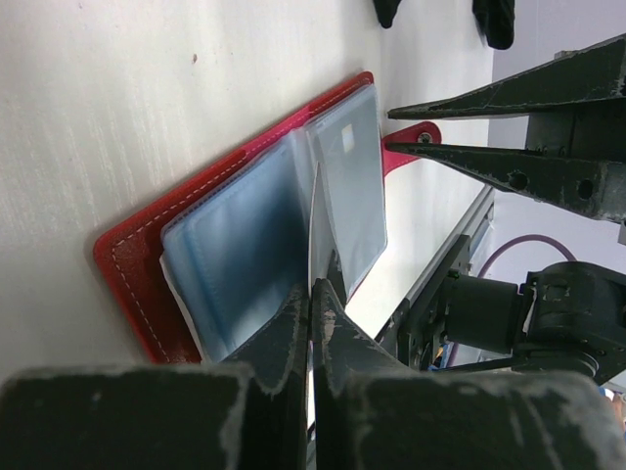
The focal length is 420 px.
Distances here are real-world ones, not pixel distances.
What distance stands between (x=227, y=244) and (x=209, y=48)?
5.8 cm

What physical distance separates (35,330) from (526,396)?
0.098 m

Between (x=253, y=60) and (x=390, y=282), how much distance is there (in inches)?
7.31

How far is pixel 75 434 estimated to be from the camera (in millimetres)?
31

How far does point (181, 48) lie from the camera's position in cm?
11.6

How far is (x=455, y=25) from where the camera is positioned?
1.120ft

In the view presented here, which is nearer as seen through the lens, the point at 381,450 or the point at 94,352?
the point at 381,450

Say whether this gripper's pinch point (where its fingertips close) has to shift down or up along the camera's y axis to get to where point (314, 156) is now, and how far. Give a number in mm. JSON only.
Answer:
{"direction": "up", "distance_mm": 49}

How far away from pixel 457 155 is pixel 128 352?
170mm

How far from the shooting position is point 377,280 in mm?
264

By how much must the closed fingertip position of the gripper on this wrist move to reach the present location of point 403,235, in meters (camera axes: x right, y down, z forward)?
(0.064, -0.019, 0.149)

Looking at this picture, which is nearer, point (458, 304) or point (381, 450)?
point (381, 450)

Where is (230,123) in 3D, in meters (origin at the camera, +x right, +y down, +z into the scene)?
(-0.026, -0.035, 0.135)

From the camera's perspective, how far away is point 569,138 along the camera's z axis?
193mm

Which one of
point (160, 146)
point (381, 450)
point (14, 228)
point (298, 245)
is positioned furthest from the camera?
point (298, 245)

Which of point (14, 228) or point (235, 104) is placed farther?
point (235, 104)

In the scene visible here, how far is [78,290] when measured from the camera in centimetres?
10.0

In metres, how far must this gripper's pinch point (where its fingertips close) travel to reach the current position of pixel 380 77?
0.136

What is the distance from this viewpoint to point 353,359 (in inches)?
3.12

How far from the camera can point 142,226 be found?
4.30 inches

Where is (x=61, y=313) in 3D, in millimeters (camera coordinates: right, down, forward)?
(-58, 18, 97)

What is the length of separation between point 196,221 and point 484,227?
53.1 centimetres

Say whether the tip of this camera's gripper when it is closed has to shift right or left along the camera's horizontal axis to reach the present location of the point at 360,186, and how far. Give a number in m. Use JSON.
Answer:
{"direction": "right", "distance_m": 0.022}

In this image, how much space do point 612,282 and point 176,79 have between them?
342 millimetres

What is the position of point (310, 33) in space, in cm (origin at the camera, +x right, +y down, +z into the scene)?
(-0.1, -7.9, 16.7)

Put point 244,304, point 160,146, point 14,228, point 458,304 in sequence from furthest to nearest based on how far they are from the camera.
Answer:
point 458,304, point 244,304, point 160,146, point 14,228

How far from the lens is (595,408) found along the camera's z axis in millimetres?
31
